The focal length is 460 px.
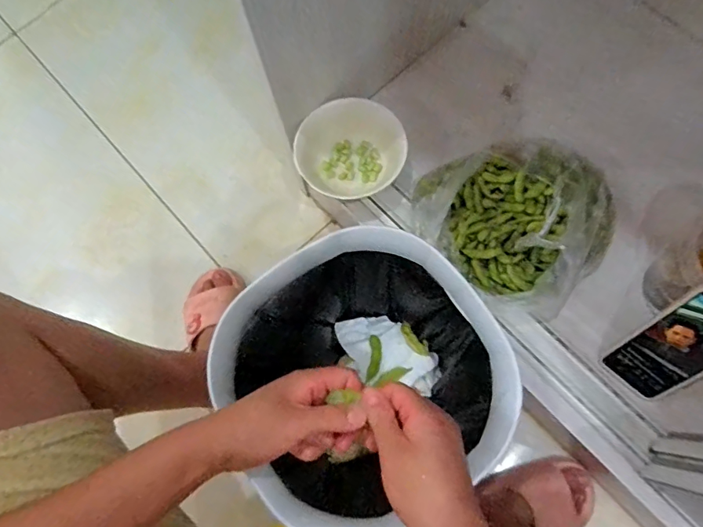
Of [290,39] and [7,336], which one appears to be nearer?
[7,336]

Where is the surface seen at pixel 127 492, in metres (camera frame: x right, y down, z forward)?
(-0.157, 0.161, 0.323)

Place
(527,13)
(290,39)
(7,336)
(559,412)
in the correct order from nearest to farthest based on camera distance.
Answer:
1. (7,336)
2. (290,39)
3. (559,412)
4. (527,13)

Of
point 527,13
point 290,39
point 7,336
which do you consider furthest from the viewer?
point 527,13

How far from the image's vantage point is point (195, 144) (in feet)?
2.923

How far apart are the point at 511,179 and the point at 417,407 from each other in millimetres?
408

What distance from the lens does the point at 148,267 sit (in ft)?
2.691

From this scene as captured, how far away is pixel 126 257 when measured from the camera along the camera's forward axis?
828 millimetres

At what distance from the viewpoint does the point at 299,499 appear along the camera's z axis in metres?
0.425

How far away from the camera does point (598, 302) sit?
2.043ft

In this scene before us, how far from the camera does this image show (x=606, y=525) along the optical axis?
2.052 feet

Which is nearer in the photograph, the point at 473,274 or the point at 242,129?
the point at 473,274

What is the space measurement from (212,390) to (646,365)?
0.503m

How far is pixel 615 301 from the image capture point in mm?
623

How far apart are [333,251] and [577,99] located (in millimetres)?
582

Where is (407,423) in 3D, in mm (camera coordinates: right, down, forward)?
(40, 114, 330)

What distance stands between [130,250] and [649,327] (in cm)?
80.6

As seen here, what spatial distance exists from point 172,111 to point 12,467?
748 millimetres

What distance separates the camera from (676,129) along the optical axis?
28.62 inches

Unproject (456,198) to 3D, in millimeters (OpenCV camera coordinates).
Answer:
(144, -89, 639)

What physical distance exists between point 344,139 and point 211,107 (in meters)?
0.362

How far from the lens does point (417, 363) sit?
590 millimetres

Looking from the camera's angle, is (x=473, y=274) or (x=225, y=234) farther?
(x=225, y=234)
